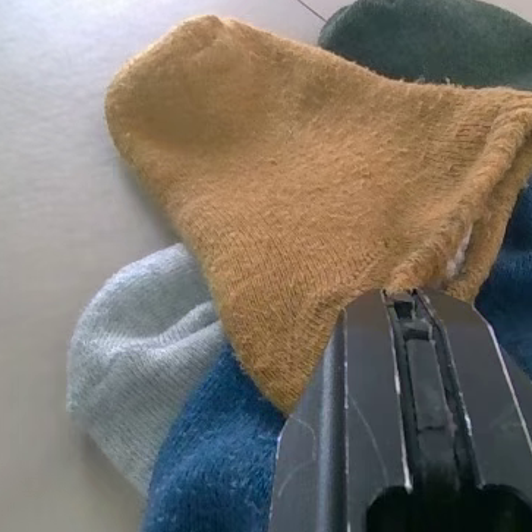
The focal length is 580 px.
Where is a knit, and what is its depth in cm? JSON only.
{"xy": [408, 30], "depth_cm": 20.9}
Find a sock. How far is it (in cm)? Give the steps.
Pixel: (147, 340)
Edge pixels: (94, 439), (191, 256)
Size in the image = sqrt((191 - 94)**2 + (439 - 256)**2) = 207 px
Physical size ~ 4.5 cm
Distance from the camera = focal length * physical size / size in the image = 580 * 4.5 / 207 = 12.6 cm
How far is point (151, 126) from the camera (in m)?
0.17
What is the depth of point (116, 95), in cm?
17.3
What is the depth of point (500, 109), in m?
0.12
